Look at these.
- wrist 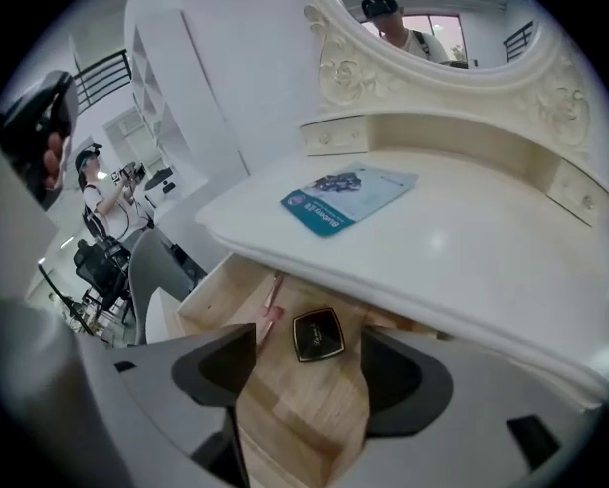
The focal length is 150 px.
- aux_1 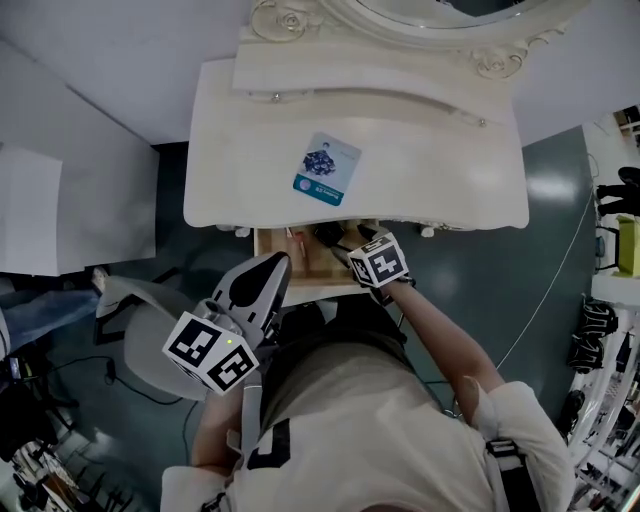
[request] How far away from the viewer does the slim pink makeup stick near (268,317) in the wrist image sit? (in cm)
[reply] 23.3 cm.
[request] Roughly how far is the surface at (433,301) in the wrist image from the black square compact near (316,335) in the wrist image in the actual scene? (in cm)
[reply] 15.1 cm.
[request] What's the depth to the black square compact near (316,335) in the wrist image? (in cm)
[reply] 17.6 cm.
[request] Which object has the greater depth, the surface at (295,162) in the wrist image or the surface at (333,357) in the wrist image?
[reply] The surface at (295,162) in the wrist image.
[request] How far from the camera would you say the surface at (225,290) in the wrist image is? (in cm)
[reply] 25.4 cm.
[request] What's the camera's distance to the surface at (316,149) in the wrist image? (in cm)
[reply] 33.6 cm.
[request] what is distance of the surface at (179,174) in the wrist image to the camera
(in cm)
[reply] 100.5 cm.
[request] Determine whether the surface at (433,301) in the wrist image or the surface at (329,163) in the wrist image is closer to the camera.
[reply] The surface at (433,301) in the wrist image.
